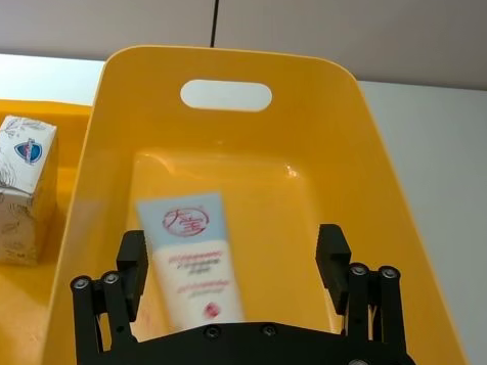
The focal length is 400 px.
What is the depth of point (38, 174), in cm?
25.5
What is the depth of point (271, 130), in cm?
40.6
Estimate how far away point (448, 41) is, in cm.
47.6
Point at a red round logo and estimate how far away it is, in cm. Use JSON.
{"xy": [187, 221], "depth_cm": 34.5}
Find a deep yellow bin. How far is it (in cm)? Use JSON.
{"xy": [301, 164], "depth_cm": 42.3}
